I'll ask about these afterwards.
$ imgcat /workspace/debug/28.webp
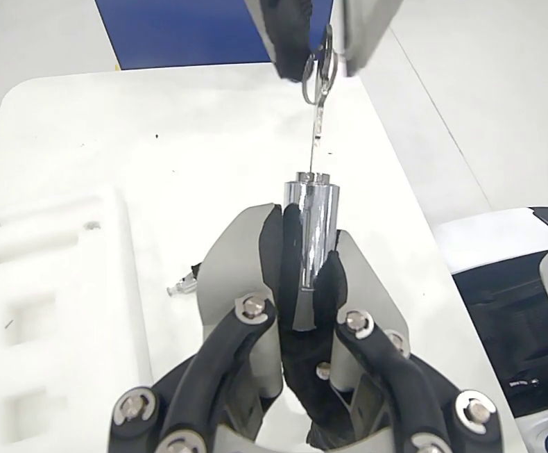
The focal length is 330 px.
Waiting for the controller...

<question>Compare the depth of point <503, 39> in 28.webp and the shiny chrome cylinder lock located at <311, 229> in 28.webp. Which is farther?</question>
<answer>Point <503, 39> in 28.webp.</answer>
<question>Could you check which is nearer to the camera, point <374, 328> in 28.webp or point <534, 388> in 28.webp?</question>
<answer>Point <374, 328> in 28.webp.</answer>
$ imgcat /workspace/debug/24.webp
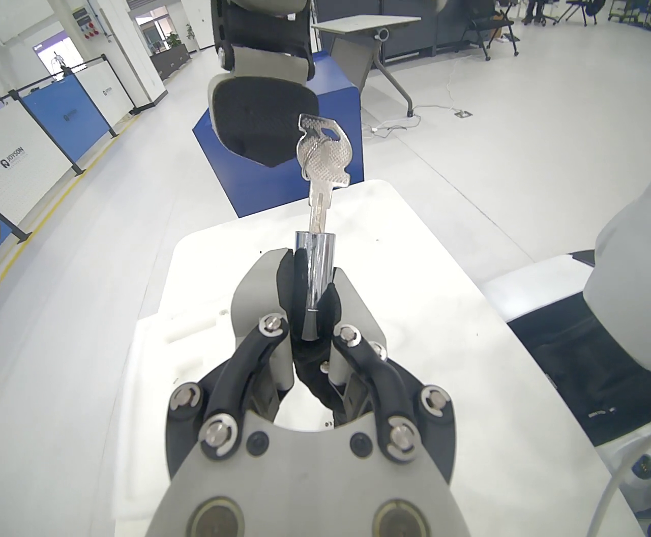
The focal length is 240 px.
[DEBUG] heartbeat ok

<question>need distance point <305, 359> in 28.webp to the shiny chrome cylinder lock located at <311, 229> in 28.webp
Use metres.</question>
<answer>Roughly 0.043 meters.</answer>
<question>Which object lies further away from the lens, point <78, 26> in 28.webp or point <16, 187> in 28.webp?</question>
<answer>Point <78, 26> in 28.webp.</answer>
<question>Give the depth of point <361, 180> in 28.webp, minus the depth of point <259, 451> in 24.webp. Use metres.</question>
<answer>0.434 meters.</answer>
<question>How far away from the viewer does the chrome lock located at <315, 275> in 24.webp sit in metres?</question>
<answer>Roughly 0.105 meters.</answer>
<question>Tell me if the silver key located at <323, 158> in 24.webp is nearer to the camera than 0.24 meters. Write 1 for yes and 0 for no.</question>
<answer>1</answer>
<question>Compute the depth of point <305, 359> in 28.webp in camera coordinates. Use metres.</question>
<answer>Roughly 0.107 meters.</answer>
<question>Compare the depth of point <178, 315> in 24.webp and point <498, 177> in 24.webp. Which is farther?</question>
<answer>Point <498, 177> in 24.webp.</answer>
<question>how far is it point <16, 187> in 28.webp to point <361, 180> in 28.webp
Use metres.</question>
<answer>Roughly 0.475 meters.</answer>
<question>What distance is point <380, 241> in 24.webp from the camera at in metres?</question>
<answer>Roughly 0.511 meters.</answer>
